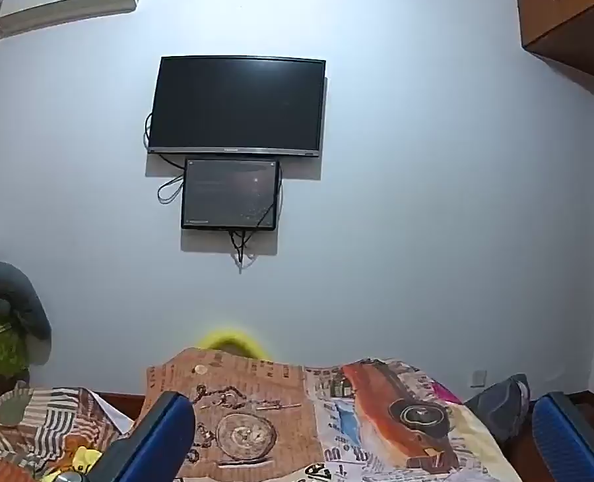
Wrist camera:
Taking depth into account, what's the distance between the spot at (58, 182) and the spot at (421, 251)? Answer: 1.70 meters
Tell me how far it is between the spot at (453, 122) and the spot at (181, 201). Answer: 1.28 meters
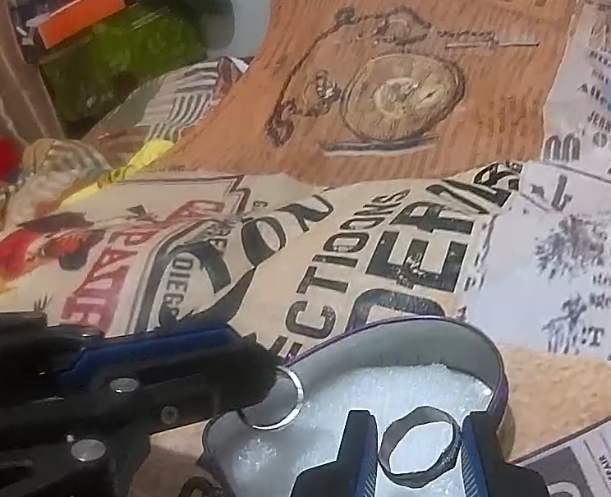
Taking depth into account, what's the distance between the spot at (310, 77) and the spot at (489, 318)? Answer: 0.42 meters
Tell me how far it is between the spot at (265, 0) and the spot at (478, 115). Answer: 1.35 meters
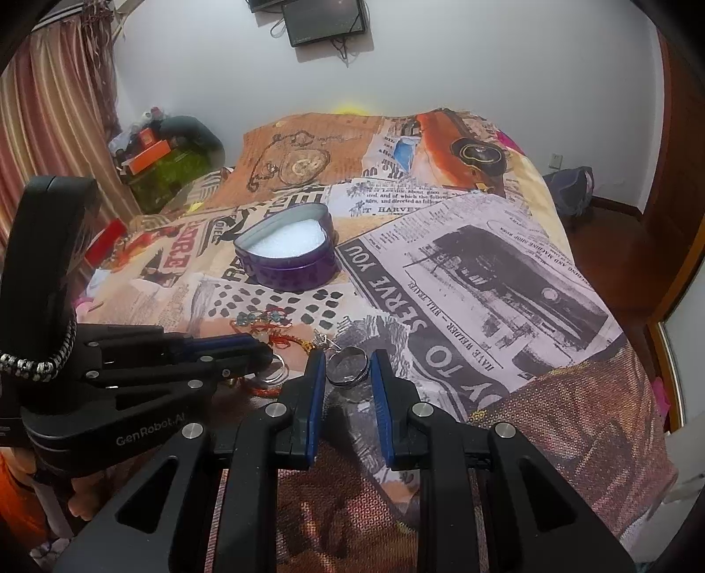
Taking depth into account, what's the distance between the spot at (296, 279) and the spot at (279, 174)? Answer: 0.48 meters
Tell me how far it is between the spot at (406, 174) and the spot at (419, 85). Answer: 1.05 meters
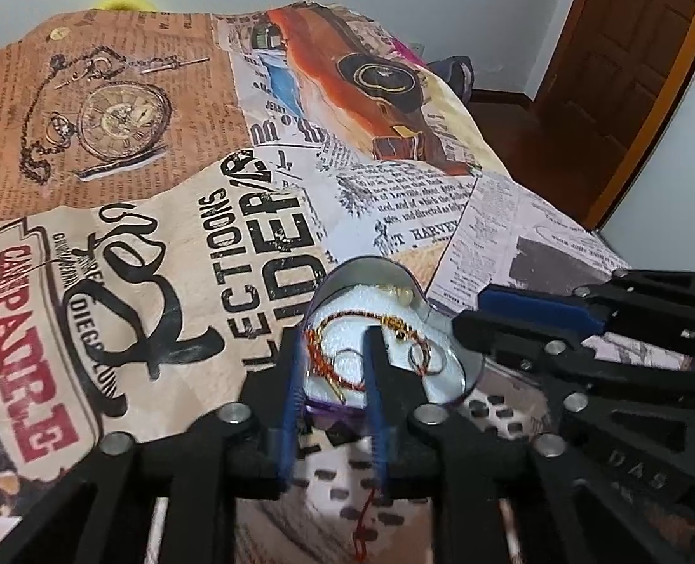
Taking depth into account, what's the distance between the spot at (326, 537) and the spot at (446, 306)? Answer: 0.16 meters
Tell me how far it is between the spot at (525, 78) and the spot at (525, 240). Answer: 2.11 meters
